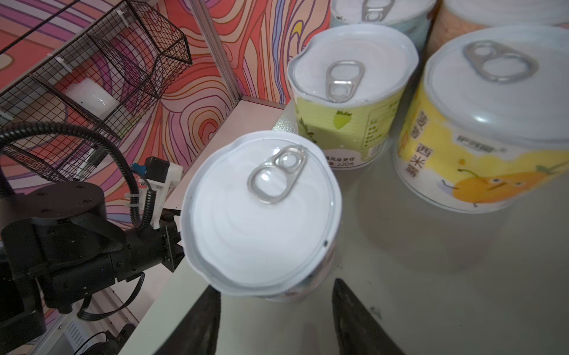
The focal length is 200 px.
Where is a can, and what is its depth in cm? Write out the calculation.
Location: (350, 72)
Endpoints: (287, 69), (395, 111)
Size in the image = sqrt((395 - 287)**2 + (111 - 69)**2) = 116 px
True size ~ 7.2 cm
Distance = focal length * true size / size in the image = 200 * 7.2 / 116 = 12.4 cm
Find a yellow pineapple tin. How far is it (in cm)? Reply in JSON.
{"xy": [481, 147], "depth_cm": 8.8}
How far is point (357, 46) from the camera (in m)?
0.130
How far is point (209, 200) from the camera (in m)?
0.099
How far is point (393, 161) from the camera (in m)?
0.151
